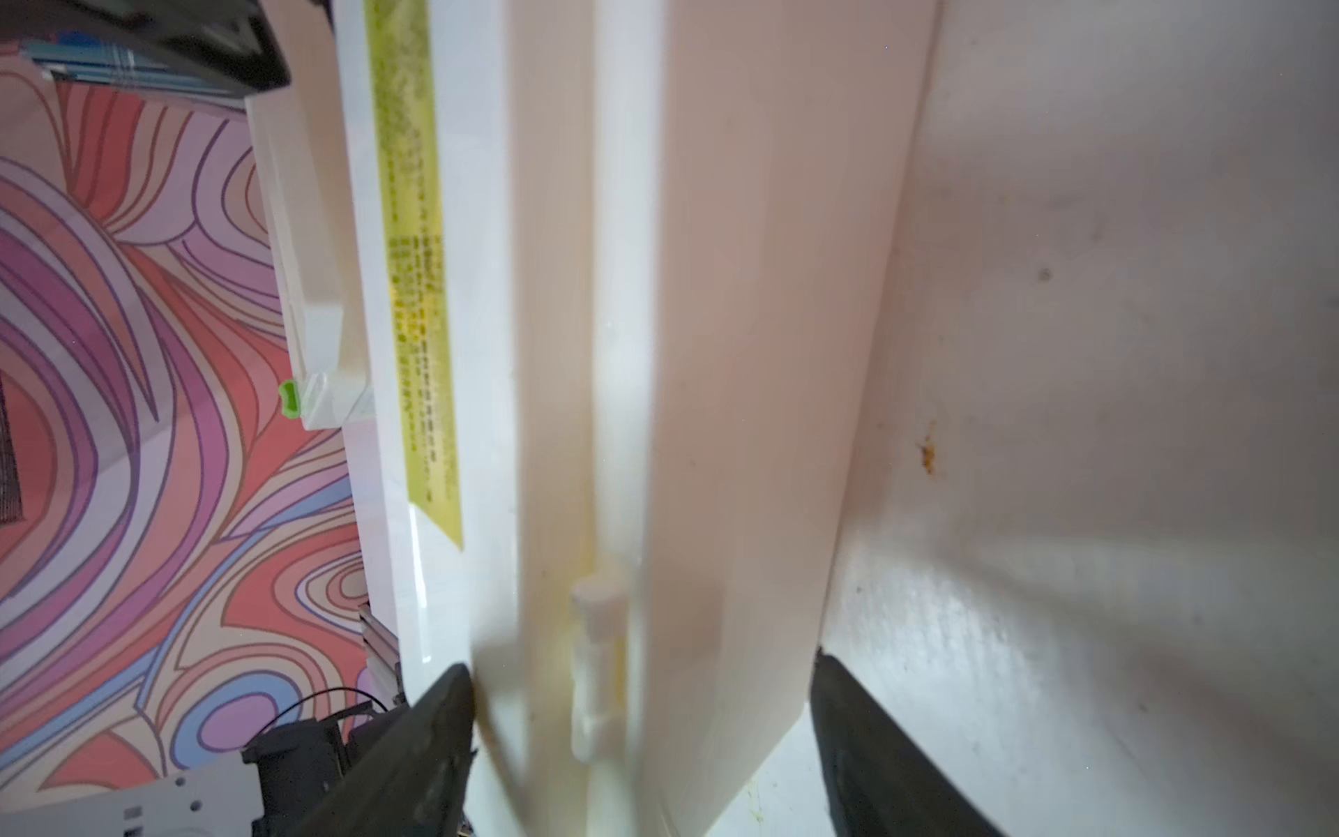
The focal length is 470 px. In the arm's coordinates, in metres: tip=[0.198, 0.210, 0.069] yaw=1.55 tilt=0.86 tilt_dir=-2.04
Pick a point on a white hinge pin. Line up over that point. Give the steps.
White hinge pin: pixel (597, 615)
Where the gripper would land: (654, 685)
Gap right in the image ≈ 0.008 m (measured in the arm's xy plane; from this camera angle, the point appears left of the landing spot)
Gap up in the image ≈ 0.025 m
Image right, in the arm's axes = (cos(yaw), sin(yaw)) = (cos(1.55), sin(1.55)) = (0.021, 1.000)
Image up, in the arm's axes = (-sin(yaw), cos(yaw)) = (-1.000, 0.021)
Move = gap right × image right + gap up × image up = 0.008 × (0.021, 1.000) + 0.025 × (-1.000, 0.021) = (-0.025, 0.009) m
Target = tip + move = (0.198, 0.210) + (-0.025, 0.009) = (0.173, 0.219) m
Length of the move = √((-0.025)² + 0.009²) = 0.027 m
Lined up before the move (within 0.02 m)? 0.027 ≥ 0.02, so no
